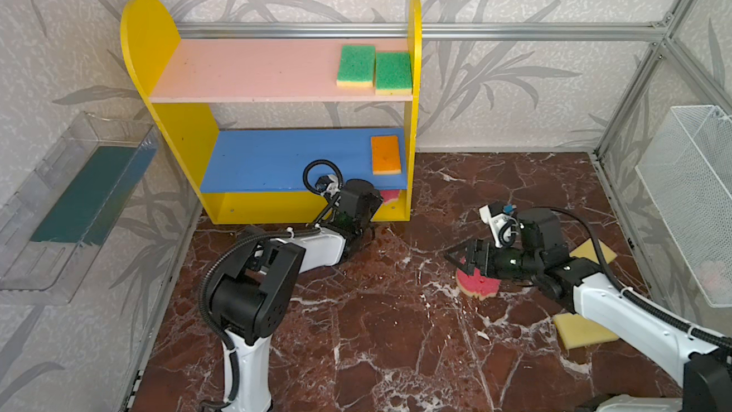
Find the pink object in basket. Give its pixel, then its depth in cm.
(714, 280), 74.4 cm
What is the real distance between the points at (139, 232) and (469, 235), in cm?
78.8
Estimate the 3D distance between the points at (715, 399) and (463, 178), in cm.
80.5
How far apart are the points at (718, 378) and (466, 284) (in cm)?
53.3
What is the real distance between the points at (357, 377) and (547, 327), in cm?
42.5
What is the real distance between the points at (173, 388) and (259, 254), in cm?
44.9
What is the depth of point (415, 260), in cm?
100.5
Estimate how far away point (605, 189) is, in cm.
117.3
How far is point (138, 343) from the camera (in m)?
0.92
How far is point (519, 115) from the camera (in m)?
1.20
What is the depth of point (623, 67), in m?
1.07
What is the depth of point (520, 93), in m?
1.14
